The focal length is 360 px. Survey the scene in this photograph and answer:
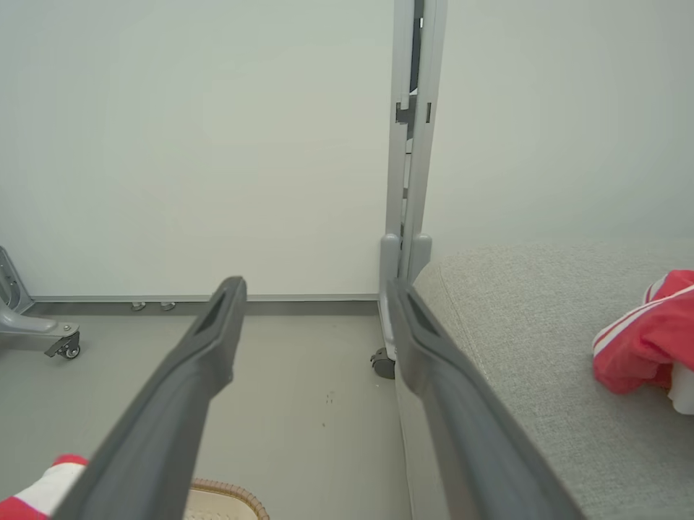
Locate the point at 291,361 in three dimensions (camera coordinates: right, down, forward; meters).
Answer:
(-0.123, 0.224, 0.771)

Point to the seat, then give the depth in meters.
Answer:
[528,326], 0.351 meters

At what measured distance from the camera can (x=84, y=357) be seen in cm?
77.2

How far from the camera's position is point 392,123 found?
2.249 feet

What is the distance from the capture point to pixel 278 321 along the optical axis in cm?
89.1

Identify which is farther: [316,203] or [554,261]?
[316,203]

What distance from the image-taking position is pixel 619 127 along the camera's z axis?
0.70 metres

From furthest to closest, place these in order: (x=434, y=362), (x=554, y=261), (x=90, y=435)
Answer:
(x=90, y=435)
(x=554, y=261)
(x=434, y=362)

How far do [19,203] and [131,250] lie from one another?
0.28 m

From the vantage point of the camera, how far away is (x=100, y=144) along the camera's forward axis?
26.56 inches

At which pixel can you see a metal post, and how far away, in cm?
(409, 144), 70.8 cm

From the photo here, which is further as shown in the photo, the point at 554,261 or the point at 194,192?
the point at 194,192

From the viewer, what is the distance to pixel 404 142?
70.5 centimetres

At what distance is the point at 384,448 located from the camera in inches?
23.81

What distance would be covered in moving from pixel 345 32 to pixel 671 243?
565 millimetres

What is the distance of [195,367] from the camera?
0.244 ft

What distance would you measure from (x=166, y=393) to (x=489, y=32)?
741mm

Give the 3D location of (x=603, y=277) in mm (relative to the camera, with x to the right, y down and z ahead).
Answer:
(268, 19, 402)

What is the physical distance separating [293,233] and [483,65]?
47.7 centimetres
